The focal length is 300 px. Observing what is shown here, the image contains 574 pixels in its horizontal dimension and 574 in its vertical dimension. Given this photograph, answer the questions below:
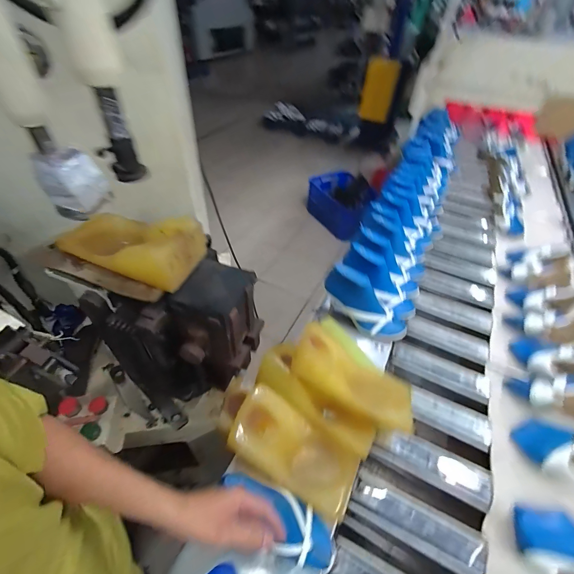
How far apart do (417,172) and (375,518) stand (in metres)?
1.36

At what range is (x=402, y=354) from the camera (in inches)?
34.67

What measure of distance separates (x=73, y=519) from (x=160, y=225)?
0.48 meters

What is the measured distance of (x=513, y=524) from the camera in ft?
1.94

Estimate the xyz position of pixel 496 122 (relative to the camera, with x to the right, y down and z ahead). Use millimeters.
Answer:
(1491, -1170, 2119)

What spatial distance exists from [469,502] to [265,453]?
1.499ft

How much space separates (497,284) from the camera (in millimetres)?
1096

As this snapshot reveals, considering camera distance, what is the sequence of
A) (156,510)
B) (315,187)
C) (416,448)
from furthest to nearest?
1. (315,187)
2. (416,448)
3. (156,510)

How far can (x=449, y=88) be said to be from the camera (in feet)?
6.61

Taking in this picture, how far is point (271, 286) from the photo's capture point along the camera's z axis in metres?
2.12

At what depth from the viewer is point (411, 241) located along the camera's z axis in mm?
1172

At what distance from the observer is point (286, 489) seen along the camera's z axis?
1.916 ft

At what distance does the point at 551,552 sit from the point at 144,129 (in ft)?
3.70

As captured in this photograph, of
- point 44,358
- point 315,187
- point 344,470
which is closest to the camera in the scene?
point 44,358

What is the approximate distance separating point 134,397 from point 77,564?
1.588ft

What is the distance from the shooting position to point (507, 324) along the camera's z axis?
0.95 m

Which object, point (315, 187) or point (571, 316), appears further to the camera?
point (315, 187)

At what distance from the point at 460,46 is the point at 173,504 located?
98.70 inches

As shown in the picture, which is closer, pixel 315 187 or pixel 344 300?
pixel 344 300

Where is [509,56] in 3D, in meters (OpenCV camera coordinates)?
(1.326, -1.375, 1.781)

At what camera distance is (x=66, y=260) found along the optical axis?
58.5 centimetres

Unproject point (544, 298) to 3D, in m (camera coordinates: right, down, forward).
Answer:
(0.836, 0.039, 0.968)

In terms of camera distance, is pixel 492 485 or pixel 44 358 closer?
pixel 44 358
